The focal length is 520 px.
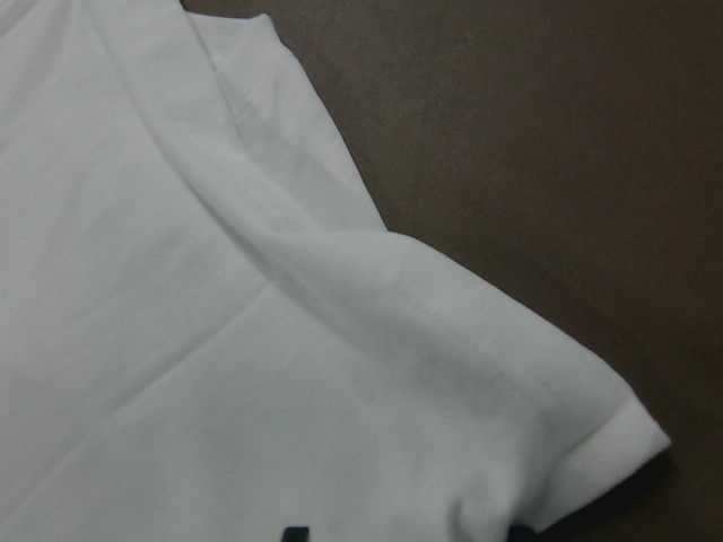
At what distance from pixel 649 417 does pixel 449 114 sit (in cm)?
11.7

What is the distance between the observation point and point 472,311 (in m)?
0.157

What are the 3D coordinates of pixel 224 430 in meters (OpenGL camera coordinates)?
(-0.048, -0.056, -0.181)

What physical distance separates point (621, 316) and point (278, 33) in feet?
0.579

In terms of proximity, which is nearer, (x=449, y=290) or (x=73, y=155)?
(x=449, y=290)

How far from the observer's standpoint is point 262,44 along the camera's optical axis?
0.222m

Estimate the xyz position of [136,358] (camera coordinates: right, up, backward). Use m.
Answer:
(-0.087, -0.034, -0.201)

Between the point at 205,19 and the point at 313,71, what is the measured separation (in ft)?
0.220

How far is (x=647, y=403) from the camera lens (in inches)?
5.75

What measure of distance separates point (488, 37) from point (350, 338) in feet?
0.394

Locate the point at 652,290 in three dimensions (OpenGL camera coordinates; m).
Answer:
(0.085, -0.006, -0.153)

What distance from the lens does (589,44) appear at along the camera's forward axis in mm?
178

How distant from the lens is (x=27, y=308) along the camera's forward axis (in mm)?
225

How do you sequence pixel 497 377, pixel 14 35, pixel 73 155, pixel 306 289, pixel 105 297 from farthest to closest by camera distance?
pixel 14 35, pixel 73 155, pixel 105 297, pixel 306 289, pixel 497 377

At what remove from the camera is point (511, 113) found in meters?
0.181

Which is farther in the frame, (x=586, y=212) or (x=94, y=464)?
(x=94, y=464)

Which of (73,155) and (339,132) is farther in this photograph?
(73,155)

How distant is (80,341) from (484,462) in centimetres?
16.3

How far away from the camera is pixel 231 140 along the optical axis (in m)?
0.213

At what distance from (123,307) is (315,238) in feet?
0.296

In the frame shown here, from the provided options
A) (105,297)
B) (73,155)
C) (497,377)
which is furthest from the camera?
(73,155)

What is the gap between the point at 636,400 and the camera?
13.9cm

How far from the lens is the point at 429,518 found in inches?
5.94
